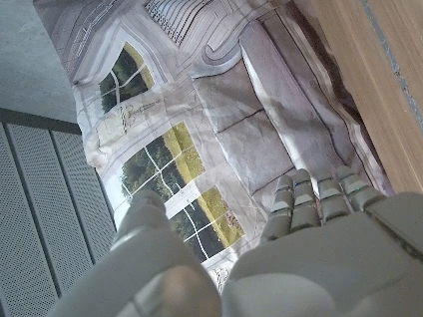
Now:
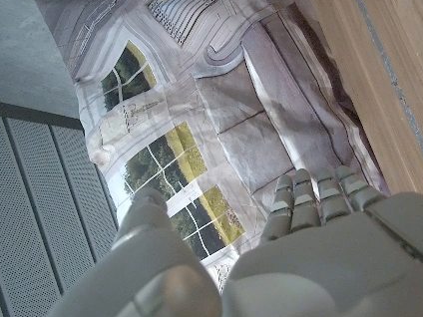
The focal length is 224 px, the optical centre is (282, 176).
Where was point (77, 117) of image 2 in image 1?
[76, 121]
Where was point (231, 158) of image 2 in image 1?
[230, 158]
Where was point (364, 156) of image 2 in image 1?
[366, 153]
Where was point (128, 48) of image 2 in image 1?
[125, 49]
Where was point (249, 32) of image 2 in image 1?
[247, 30]
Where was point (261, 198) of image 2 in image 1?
[261, 199]
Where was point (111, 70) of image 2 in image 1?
[108, 72]
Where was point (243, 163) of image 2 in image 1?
[242, 164]
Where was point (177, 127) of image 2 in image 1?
[174, 127]
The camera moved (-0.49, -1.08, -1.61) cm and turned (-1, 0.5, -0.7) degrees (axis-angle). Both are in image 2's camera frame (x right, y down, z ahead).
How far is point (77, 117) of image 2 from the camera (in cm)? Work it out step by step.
Match in image 1: (76, 121)
Lens distortion: small
With the camera's turn undone = (76, 121) rotated by (1, -0.5, 0.7) degrees = (72, 114)
Parallax in x = 72 − 77 = -5 px, too small to triangulate
Depth ≈ 145.6 cm
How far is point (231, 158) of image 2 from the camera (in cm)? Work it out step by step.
Match in image 1: (230, 158)
Lens distortion: small
With the camera's turn undone = (230, 158) rotated by (1, -0.5, 0.7) degrees = (228, 153)
Parallax in y = 153 − 158 = -5 px, too small to triangulate
Depth ≈ 60.0 cm
